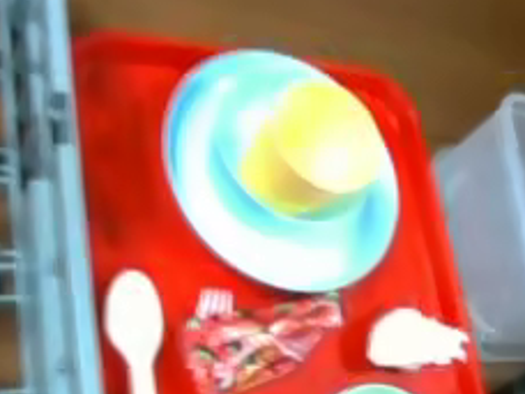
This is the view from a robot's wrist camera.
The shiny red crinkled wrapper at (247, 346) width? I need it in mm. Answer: It measures about 47 millimeters.
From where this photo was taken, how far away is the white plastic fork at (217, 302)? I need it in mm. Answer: About 487 millimeters from the camera.
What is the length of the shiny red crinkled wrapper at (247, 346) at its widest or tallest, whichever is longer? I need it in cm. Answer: Somewhere around 9.1 centimeters.
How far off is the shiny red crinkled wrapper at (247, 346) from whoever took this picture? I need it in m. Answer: 0.482 meters from the camera.
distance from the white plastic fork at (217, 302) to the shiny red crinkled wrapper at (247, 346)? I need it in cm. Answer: Around 3.5 centimeters, point to point.
